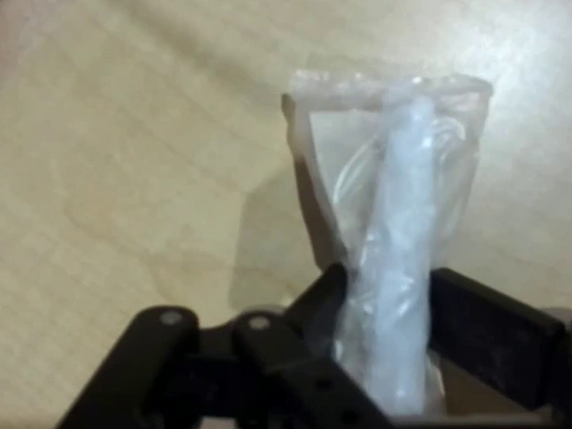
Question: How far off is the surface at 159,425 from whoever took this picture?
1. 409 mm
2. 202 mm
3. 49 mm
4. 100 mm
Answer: 4

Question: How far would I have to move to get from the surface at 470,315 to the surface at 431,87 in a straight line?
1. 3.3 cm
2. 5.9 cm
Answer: 2

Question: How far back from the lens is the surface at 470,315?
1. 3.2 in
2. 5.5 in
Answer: 2

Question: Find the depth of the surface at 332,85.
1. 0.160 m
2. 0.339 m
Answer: 1

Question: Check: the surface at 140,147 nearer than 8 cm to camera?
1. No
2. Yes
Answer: 1

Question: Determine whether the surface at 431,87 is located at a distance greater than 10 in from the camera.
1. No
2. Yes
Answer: 1

